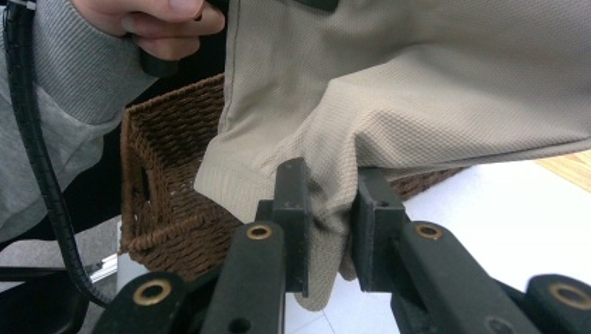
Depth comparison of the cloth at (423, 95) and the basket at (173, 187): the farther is the basket.
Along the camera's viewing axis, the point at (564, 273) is 266 millimeters out.
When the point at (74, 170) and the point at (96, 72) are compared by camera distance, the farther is the point at (74, 170).
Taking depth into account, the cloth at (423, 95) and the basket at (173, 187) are 417 millimeters apart.
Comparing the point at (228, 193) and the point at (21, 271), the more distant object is the point at (21, 271).
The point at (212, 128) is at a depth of 479 millimeters.
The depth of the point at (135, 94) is 217 millimeters.
